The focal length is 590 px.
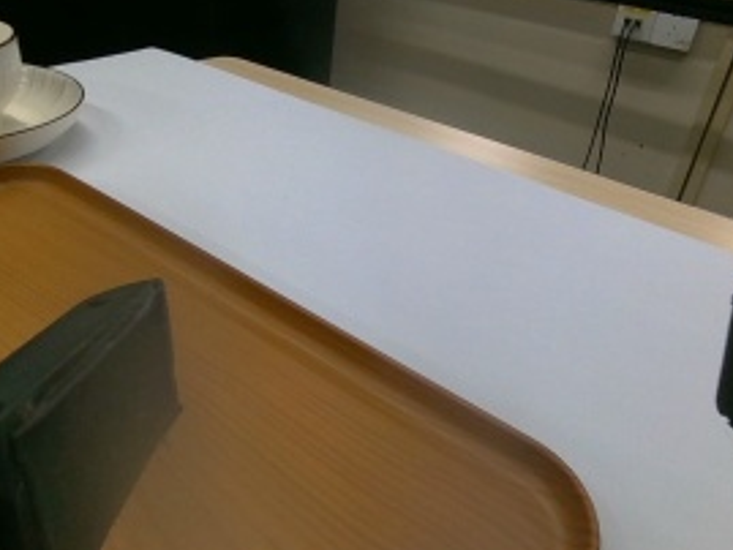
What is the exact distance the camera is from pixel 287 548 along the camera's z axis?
0.181 m

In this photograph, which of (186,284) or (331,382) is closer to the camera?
(331,382)

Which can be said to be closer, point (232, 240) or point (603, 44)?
point (232, 240)

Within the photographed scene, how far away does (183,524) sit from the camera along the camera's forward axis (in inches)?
7.32

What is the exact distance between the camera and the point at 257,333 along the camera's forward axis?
0.860ft

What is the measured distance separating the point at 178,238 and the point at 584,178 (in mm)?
331

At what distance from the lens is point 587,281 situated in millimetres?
319

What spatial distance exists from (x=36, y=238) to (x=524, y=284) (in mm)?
256

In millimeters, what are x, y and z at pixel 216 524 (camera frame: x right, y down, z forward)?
(-46, 77, 186)

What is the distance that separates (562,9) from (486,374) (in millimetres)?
1295

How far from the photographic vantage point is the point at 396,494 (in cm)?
19.9

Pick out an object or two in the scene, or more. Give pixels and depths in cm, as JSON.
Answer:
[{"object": "tray", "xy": [224, 401], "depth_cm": 22.8}, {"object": "plate", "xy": [34, 107], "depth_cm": 44.2}]

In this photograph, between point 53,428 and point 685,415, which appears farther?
point 685,415

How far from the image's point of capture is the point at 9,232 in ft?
1.032

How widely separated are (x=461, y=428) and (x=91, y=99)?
0.435m

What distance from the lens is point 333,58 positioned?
173.9cm

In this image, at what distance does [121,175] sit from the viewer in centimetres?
38.7

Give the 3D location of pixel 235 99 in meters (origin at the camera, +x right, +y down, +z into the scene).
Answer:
(-0.114, -0.155, 0.523)
